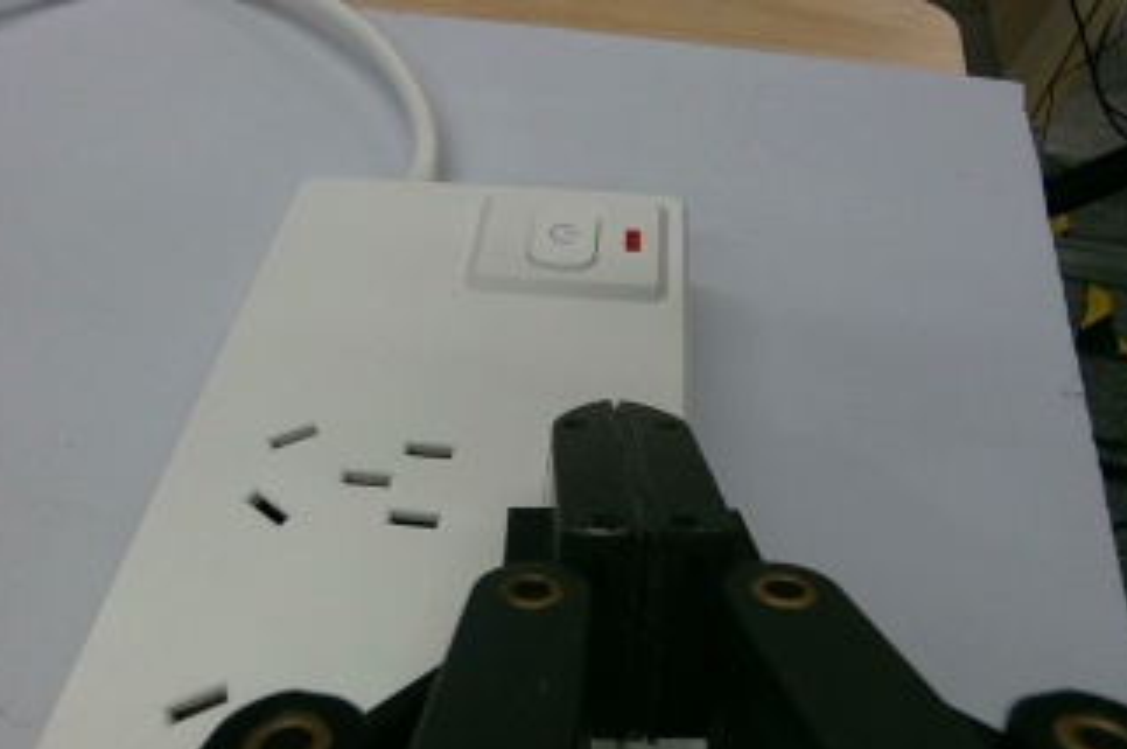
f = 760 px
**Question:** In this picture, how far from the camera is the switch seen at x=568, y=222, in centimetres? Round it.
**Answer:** Roughly 15cm.

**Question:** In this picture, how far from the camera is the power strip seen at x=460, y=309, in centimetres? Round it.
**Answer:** Roughly 14cm.

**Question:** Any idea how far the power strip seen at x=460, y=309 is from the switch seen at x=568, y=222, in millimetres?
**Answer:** Roughly 30mm.

